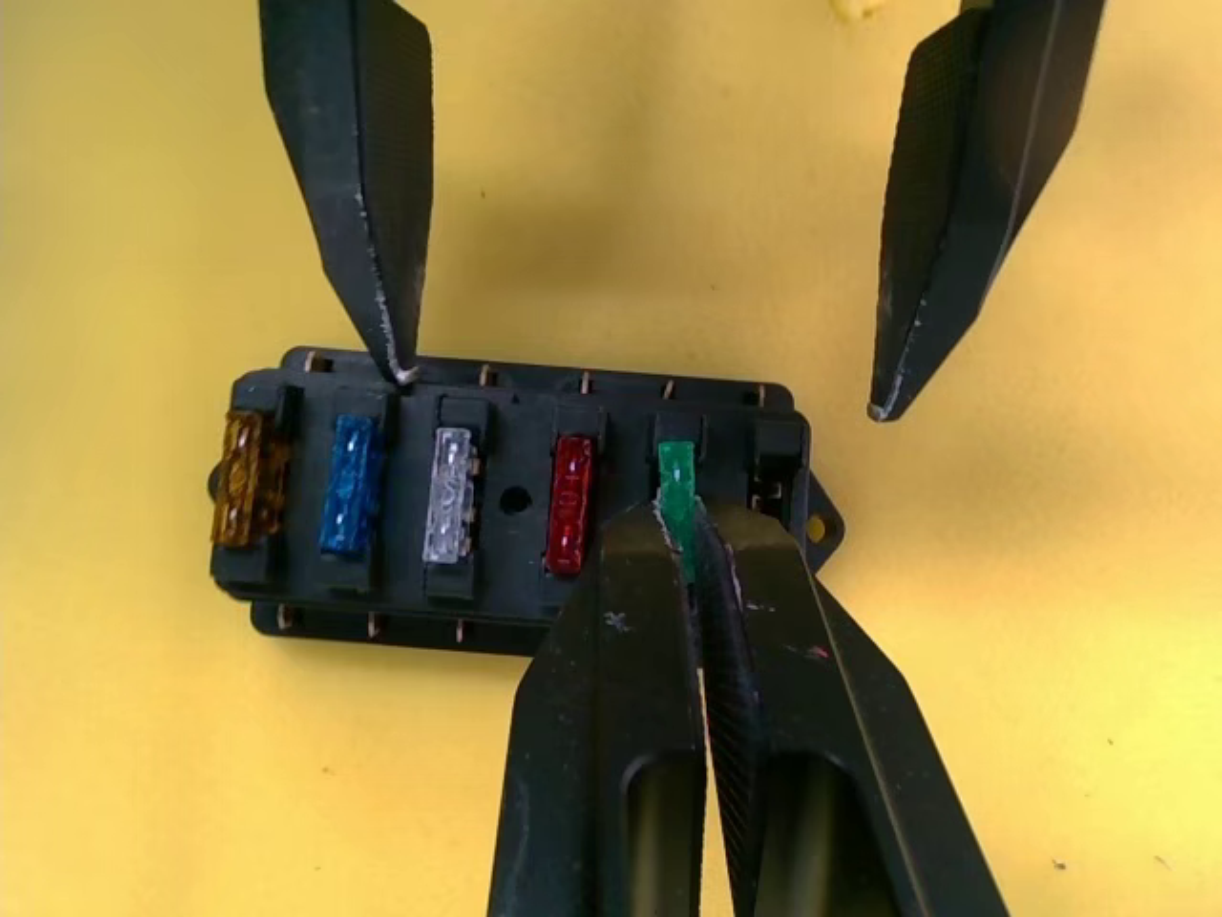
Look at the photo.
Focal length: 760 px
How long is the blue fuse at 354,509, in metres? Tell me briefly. The estimate for the length of the blue fuse at 354,509 is 0.021 metres.
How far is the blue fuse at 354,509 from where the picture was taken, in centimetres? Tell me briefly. The blue fuse at 354,509 is at a depth of 11.1 centimetres.
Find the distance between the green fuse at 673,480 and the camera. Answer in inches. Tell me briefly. Looking through the camera, the green fuse at 673,480 is about 4.3 inches away.
